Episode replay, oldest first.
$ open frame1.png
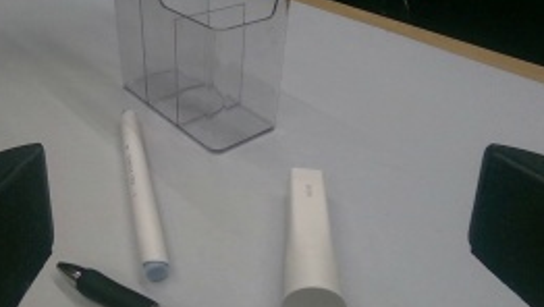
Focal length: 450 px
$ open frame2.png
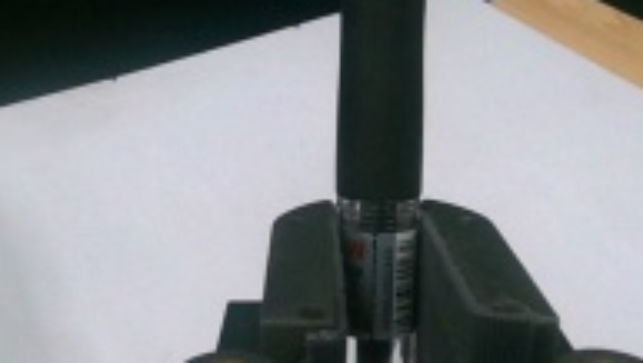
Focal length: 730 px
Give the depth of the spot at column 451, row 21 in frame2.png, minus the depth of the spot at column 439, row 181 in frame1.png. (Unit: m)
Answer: 0.181 m.
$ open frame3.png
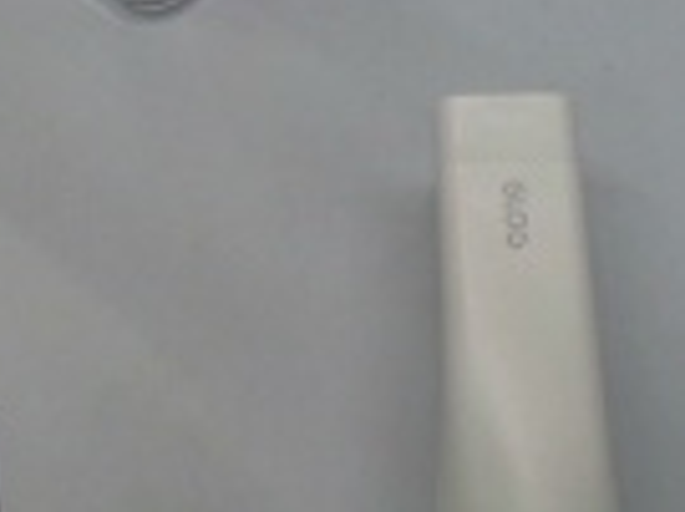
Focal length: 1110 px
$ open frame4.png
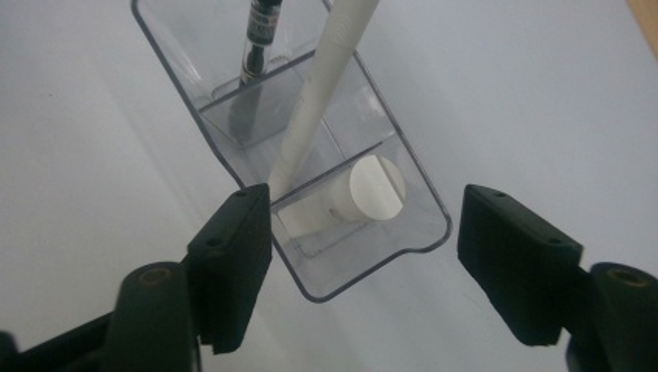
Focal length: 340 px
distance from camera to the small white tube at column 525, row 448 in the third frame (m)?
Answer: About 0.127 m.
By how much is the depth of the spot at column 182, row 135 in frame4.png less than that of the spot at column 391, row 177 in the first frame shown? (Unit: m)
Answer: 0.086 m.
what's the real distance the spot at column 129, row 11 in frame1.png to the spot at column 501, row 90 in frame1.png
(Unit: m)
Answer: About 0.320 m.
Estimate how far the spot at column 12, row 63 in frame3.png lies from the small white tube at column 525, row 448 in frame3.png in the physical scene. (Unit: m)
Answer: About 0.113 m.
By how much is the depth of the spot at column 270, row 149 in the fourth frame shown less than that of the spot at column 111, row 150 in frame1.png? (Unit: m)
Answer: 0.072 m.
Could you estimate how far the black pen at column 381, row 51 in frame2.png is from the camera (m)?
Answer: About 0.086 m.
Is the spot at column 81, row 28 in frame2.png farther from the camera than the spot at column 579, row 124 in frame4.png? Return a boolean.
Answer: True
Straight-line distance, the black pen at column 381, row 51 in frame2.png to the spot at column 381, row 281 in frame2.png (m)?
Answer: About 0.029 m.
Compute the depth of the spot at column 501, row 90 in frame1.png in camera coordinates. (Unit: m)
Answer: About 0.416 m.
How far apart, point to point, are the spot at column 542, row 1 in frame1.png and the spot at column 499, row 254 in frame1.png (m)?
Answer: About 1.859 m.
